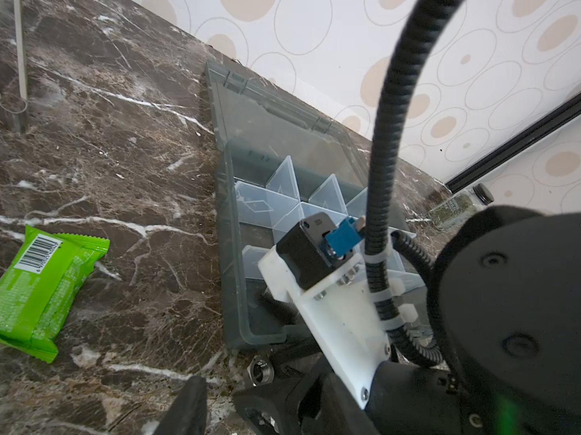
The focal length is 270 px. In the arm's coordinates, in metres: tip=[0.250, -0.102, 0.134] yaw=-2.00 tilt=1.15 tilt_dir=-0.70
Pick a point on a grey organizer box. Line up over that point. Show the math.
Grey organizer box: pixel (291, 172)
Going straight down, the gripper lands at: (164, 418)
Gap right in the image ≈ 0.083 m
Gap up in the image ≈ 0.220 m
Image right, in the arm's axes = (cos(yaw), sin(yaw)) = (cos(-2.00), sin(-2.00)) = (-0.416, -0.909)
Image up, in the arm's axes = (-sin(yaw), cos(yaw)) = (0.909, -0.416)
Move = gap right * image right + gap up * image up = 0.083 * (-0.416, -0.909) + 0.220 * (0.909, -0.416) = (0.165, -0.167) m
Target = tip + move = (0.250, -0.102) + (0.165, -0.167) = (0.415, -0.269) m
Distance to move = sqrt(0.165^2 + (-0.167)^2) = 0.235 m
Lined up already (within 0.02 m)? 0.235 >= 0.02, so no
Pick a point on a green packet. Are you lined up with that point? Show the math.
Green packet: pixel (19, 318)
Going straight down, the gripper lands at: (164, 418)
Gap right in the image ≈ -0.096 m
Gap up in the image ≈ 0.043 m
Image right, in the arm's axes = (cos(yaw), sin(yaw)) = (cos(-2.00), sin(-2.00)) = (-0.416, -0.909)
Image up, in the arm's axes = (-sin(yaw), cos(yaw)) = (0.909, -0.416)
Move = gap right * image right + gap up * image up = -0.096 * (-0.416, -0.909) + 0.043 * (0.909, -0.416) = (0.079, 0.069) m
Target = tip + move = (0.250, -0.102) + (0.079, 0.069) = (0.329, -0.033) m
Distance to move = sqrt(0.079^2 + 0.069^2) = 0.105 m
Lined up (within 0.02 m)? 0.105 >= 0.02, so no
